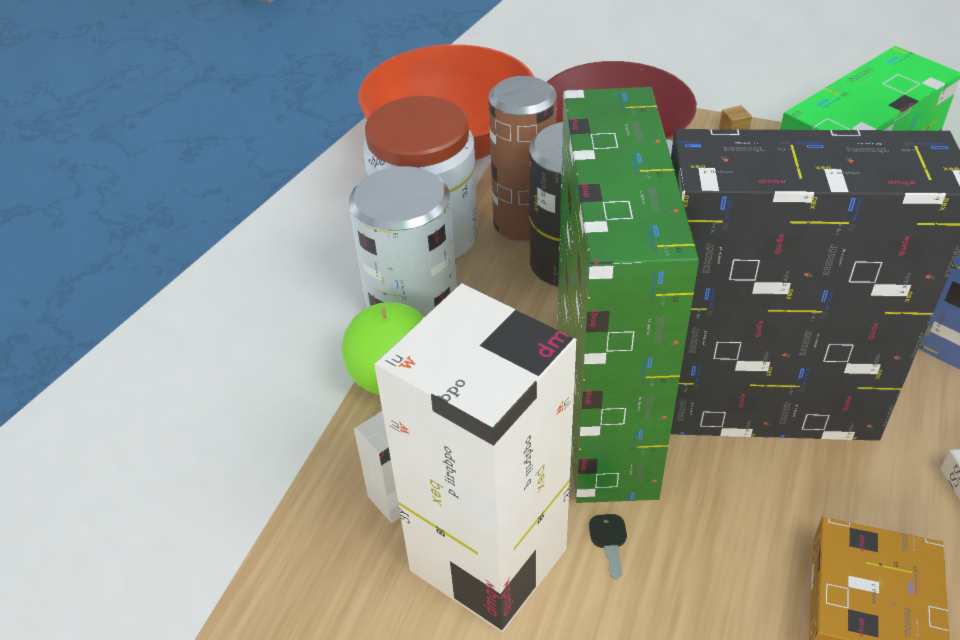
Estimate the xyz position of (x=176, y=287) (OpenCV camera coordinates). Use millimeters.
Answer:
(-253, -27, 798)

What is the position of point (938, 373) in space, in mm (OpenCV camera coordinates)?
(335, 39, 700)

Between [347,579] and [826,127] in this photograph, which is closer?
[347,579]

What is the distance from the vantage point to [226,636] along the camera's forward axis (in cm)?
57.5

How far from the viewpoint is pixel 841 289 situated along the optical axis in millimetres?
562

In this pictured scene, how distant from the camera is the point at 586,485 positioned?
618mm

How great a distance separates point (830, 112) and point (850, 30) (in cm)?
29.4

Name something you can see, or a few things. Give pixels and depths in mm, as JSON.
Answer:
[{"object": "can", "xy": [404, 237], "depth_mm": 679}, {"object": "block", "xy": [735, 118], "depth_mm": 905}]

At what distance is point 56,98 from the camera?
249.1cm

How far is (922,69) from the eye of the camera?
86.3 centimetres

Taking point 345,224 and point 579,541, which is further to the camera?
point 345,224

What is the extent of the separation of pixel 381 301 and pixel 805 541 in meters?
0.344

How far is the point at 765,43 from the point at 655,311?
0.649 m

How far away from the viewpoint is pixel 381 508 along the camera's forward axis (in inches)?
24.73

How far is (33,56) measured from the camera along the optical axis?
8.703 feet

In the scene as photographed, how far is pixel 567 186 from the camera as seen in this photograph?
59.9 centimetres

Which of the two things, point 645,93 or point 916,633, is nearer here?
point 916,633

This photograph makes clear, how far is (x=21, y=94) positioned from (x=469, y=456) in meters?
2.465
